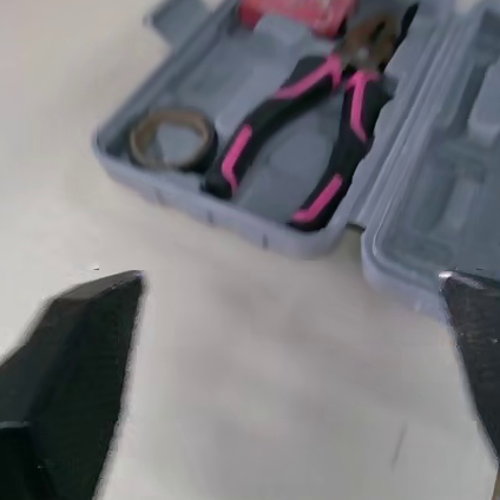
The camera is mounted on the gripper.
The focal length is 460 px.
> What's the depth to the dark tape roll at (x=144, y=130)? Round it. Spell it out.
nine inches
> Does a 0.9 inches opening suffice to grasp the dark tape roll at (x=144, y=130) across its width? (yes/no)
no
